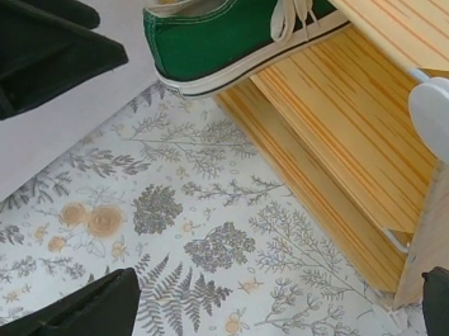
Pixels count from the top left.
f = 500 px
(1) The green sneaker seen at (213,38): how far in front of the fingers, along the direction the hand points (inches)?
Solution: 10.8 in
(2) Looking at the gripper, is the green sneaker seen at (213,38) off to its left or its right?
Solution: Left
